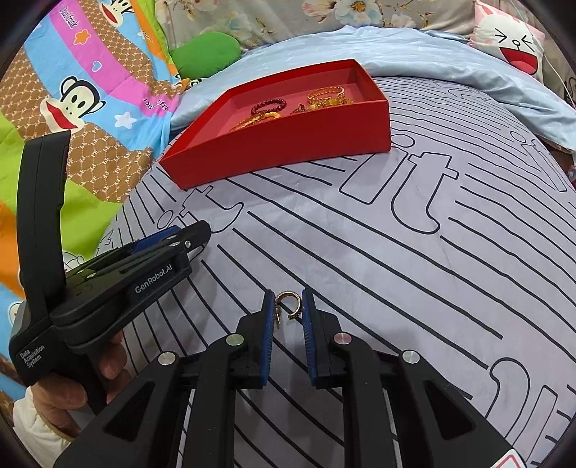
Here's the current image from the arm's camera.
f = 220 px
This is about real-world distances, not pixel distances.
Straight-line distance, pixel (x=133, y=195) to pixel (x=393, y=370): 409 millimetres.
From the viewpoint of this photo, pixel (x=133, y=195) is 308 millimetres away.
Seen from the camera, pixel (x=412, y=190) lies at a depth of 145 millimetres.
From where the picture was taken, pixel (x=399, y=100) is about 228 millimetres away.
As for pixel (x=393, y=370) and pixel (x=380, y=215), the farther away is pixel (x=380, y=215).
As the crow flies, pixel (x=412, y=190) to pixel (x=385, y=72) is 305 millimetres.
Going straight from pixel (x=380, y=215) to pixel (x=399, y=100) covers 211 millimetres.
